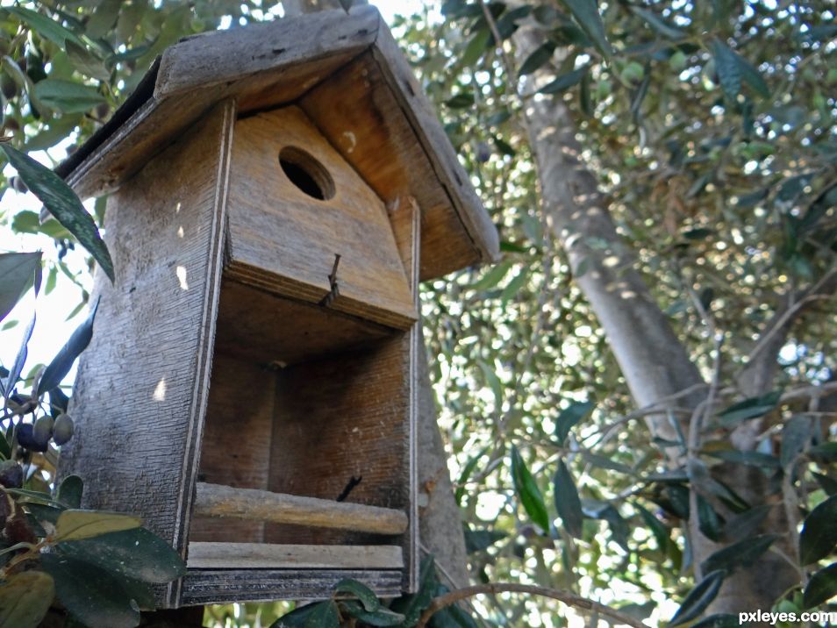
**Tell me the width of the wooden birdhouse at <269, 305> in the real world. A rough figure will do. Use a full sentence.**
The physical width of the wooden birdhouse at <269, 305> comes out to 199 millimeters.

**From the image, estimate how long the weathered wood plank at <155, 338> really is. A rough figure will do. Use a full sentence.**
The true length of the weathered wood plank at <155, 338>, not its pixel size, is 229 millimeters.

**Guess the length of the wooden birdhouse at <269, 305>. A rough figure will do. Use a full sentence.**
The longest measurement of the wooden birdhouse at <269, 305> is around 291 millimeters.

